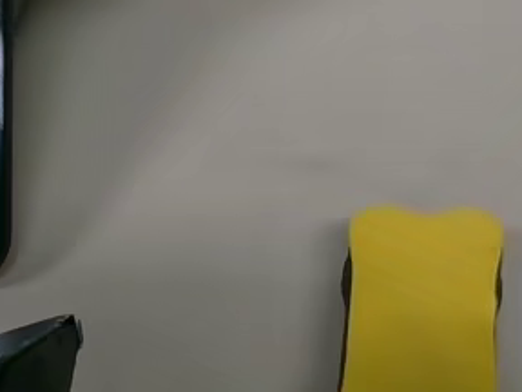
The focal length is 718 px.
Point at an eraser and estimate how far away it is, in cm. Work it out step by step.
Pixel: (423, 365)
Endpoints: (341, 367), (497, 371)
Apparent size = sqrt((497 - 341)^2 + (371 - 367)^2) = 156 px
True size: about 3.3 cm
Distance from the camera = focal length * true size / apparent size = 718 * 3.3 / 156 = 15.2 cm
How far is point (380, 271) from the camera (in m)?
0.160
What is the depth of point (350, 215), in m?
0.188
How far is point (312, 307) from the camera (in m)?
0.179
